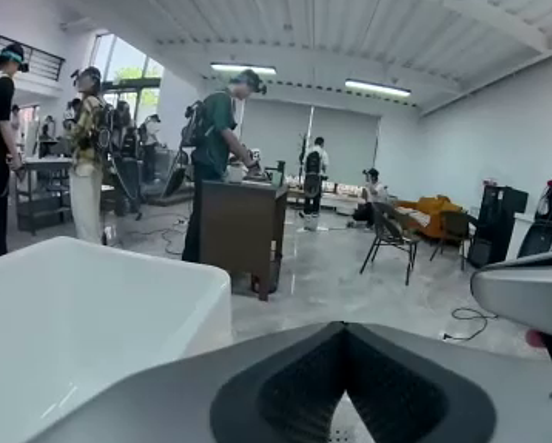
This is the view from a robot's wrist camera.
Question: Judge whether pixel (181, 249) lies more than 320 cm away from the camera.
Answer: no

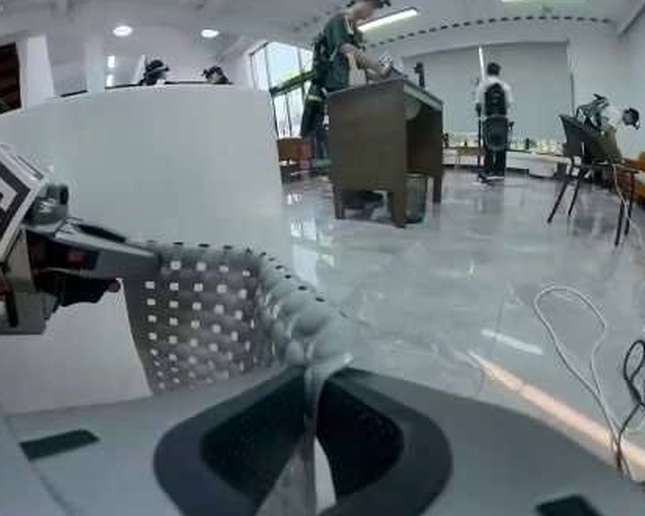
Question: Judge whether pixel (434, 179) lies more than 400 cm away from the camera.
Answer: no

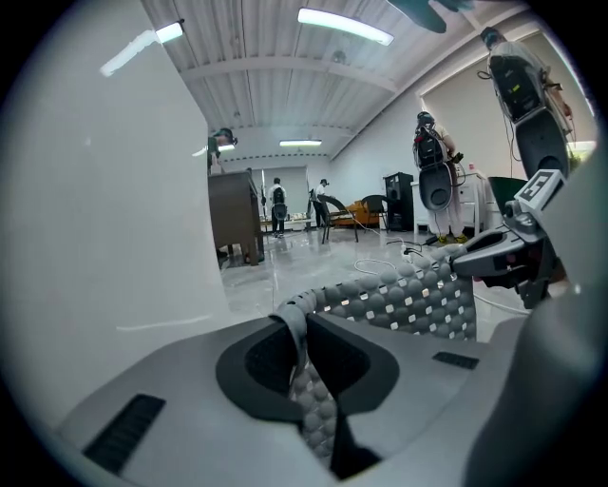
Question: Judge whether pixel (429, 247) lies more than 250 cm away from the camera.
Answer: no

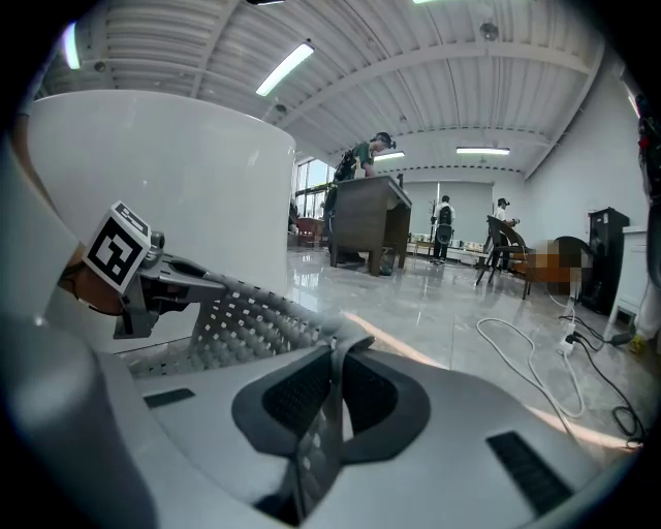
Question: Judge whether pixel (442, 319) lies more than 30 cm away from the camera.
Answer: yes

